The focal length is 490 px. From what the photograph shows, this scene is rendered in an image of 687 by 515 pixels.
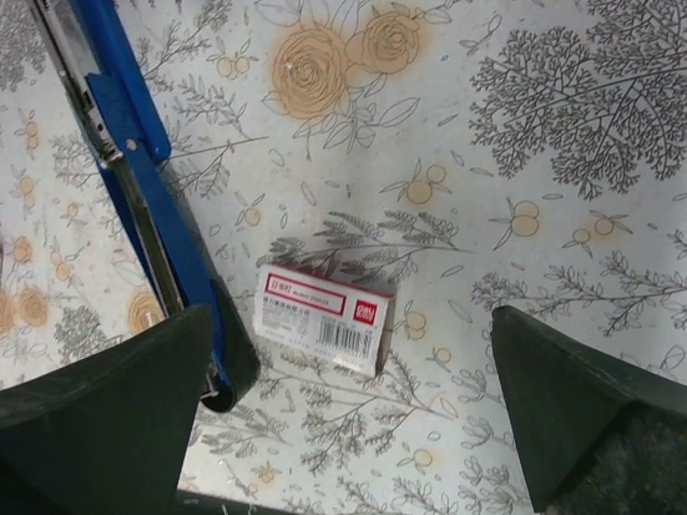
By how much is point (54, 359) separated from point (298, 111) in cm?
24.6

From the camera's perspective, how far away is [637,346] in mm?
194

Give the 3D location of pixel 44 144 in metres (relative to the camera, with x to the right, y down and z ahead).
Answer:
(-0.187, -0.071, 0.306)

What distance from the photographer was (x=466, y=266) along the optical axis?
0.710 feet

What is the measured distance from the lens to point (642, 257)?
0.19 m

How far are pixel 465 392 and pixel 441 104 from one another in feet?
0.43

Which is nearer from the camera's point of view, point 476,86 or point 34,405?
point 34,405

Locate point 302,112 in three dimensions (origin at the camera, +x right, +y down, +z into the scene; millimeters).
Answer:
(-20, -70, 236)

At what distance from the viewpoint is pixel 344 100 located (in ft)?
0.74

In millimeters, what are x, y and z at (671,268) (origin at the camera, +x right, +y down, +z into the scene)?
(127, 4, 185)

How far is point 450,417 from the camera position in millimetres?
230

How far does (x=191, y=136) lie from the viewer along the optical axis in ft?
0.86

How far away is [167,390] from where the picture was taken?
0.375 ft

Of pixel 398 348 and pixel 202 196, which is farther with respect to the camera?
pixel 202 196

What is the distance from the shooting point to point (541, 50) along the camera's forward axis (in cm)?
19.1

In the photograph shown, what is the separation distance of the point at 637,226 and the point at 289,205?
0.506 ft

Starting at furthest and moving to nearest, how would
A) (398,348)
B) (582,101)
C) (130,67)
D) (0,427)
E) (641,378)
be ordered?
(130,67) → (398,348) → (582,101) → (641,378) → (0,427)

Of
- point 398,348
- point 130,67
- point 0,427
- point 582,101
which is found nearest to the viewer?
point 0,427

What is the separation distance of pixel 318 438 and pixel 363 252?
0.345 feet

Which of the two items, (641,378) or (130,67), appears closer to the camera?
(641,378)

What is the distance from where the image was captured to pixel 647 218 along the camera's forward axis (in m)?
0.19
